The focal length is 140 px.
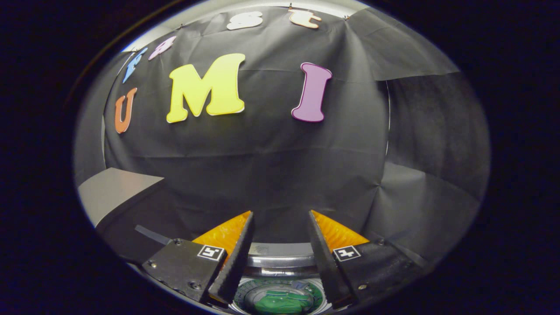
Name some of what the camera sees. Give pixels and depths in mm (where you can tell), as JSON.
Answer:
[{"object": "washing machine", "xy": [280, 262]}, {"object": "black cloth wall", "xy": [271, 166], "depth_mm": 595}, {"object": "grey panel", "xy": [111, 190]}]

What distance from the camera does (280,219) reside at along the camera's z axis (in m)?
0.693

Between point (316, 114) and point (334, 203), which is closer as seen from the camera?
point (316, 114)

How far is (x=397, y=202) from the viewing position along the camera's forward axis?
1.303 ft

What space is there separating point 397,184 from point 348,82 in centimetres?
53.5

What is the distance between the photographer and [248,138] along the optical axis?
53.5cm

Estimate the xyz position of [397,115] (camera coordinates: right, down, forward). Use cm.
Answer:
(46.6, -20.9, 40.5)

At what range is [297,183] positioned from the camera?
646mm

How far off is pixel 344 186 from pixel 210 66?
0.860 metres

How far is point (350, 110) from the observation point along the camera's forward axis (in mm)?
519

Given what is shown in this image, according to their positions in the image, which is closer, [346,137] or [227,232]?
[227,232]

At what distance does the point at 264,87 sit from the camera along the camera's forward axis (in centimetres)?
47.1

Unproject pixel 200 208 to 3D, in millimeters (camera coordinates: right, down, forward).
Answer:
(-440, 294, 600)

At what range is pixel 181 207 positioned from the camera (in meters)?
0.581

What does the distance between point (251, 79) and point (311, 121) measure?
0.317 meters

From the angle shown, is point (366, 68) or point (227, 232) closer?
point (227, 232)

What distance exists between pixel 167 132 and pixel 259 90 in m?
0.459

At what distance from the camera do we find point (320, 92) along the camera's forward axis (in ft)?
1.673
